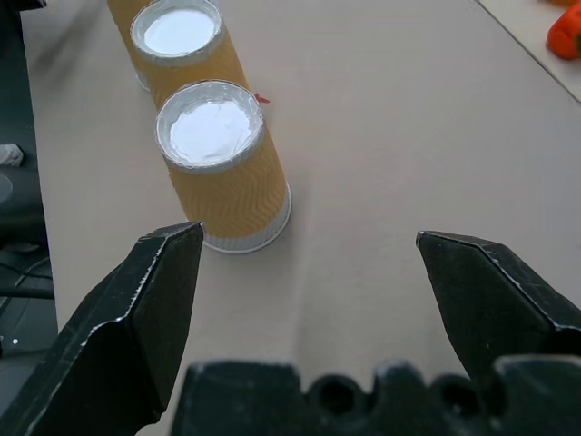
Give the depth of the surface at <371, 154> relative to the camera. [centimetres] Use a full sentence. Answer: From the lens, the surface at <371, 154> is about 25.7 centimetres away.
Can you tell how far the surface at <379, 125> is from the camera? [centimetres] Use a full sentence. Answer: In this image, the depth of the surface at <379, 125> is roughly 26.8 centimetres.
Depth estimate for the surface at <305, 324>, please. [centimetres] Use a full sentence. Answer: In camera coordinates, the surface at <305, 324> has a depth of 20.9 centimetres.
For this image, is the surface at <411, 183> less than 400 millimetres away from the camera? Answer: Yes.
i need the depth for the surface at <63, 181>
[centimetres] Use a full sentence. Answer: From where the picture was taken, the surface at <63, 181> is about 25.5 centimetres away.
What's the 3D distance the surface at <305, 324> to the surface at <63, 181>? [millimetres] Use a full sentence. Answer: As the crow flies, the surface at <305, 324> to the surface at <63, 181> is 198 millimetres.
